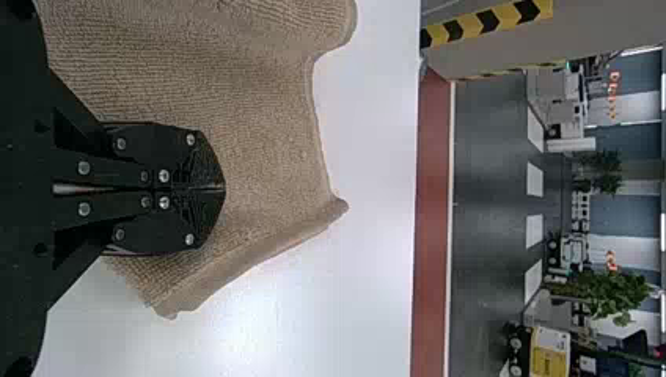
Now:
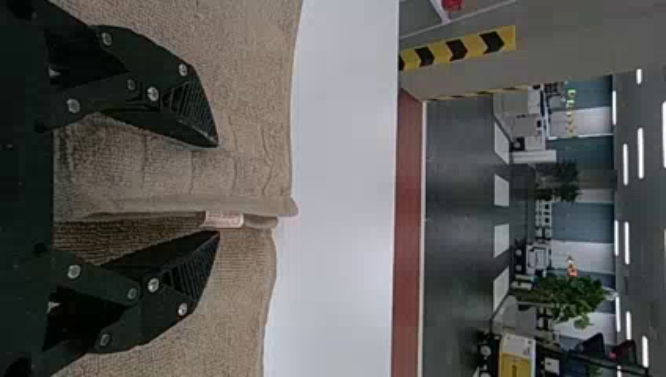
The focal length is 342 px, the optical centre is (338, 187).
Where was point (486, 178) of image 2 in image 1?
[518, 166]
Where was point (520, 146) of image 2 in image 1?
[556, 134]
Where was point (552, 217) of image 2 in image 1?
[589, 209]
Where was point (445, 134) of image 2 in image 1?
[474, 117]
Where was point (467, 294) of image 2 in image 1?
[496, 286]
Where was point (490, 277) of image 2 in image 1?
[522, 269]
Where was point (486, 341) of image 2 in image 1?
[516, 334]
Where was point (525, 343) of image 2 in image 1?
[559, 337]
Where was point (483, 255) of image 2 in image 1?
[513, 246]
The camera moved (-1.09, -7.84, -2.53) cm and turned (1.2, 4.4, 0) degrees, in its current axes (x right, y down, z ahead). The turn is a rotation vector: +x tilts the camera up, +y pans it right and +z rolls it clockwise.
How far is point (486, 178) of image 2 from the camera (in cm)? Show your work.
In image 1: (518, 166)
Lens distortion: small
Without the rotation = (518, 166) rotated by (-1.2, -4.4, 0) degrees = (486, 174)
Shift in y = 174 - 178 = -4 px, too small to triangulate
Depth ≈ 543.6 cm
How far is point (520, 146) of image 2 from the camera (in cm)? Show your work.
In image 1: (556, 134)
Lens distortion: small
Without the rotation = (556, 134) rotated by (-1.2, -4.4, 0) degrees = (520, 143)
Shift in y = 143 - 146 = -3 px, too small to triangulate
Depth ≈ 825.8 cm
